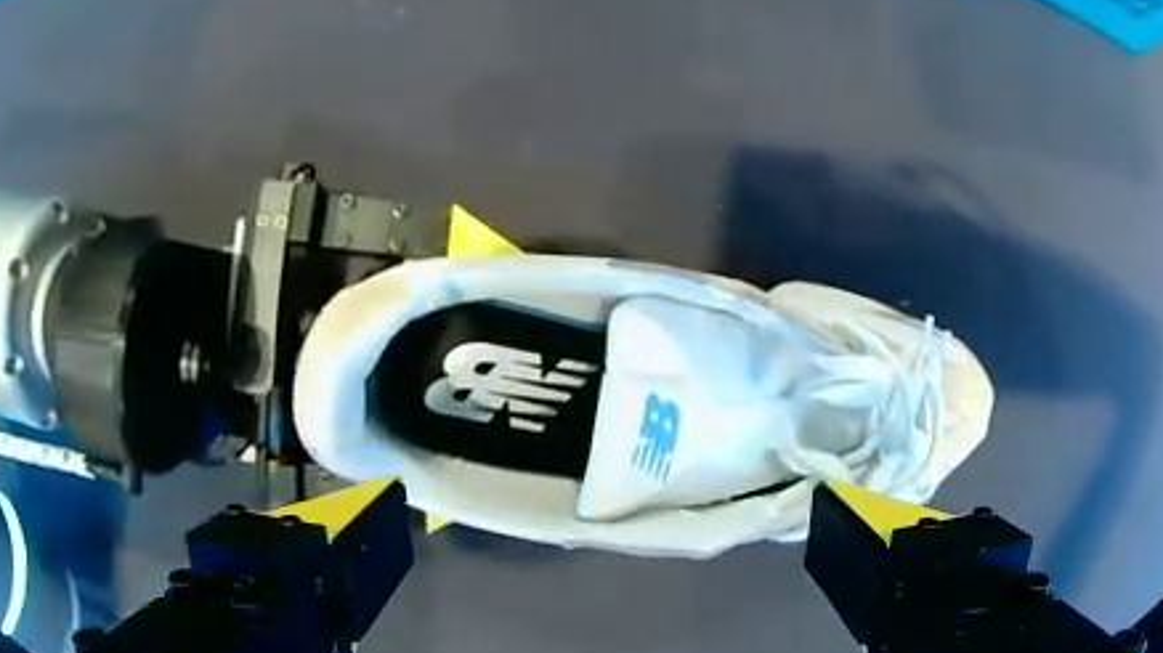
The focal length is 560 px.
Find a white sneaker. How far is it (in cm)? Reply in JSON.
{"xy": [553, 399], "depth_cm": 20.2}
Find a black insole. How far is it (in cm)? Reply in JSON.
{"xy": [495, 386], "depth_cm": 19.6}
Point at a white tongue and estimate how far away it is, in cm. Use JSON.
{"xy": [694, 412], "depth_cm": 15.5}
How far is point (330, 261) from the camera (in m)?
0.190
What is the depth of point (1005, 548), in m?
0.064
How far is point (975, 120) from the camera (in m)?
0.292
